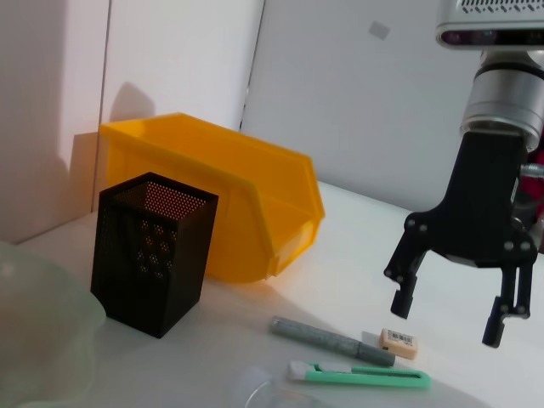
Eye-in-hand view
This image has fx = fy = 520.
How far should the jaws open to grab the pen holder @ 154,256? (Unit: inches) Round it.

4 in

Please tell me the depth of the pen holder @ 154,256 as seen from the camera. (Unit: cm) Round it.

40 cm

